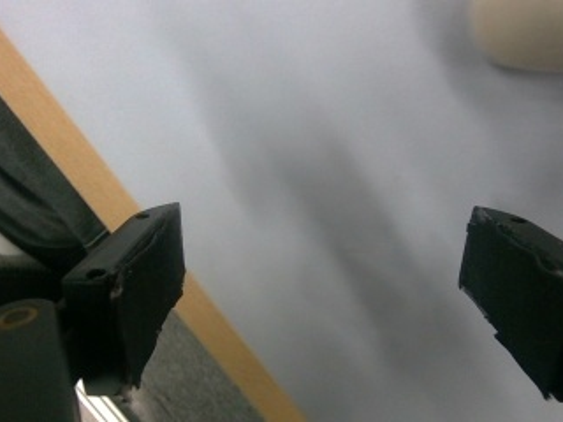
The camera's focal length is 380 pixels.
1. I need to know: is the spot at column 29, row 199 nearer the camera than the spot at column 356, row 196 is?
No.
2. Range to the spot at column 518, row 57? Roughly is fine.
Around 4 in.
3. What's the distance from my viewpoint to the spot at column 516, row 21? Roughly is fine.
Around 4 in.
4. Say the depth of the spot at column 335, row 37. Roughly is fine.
Around 5 in.
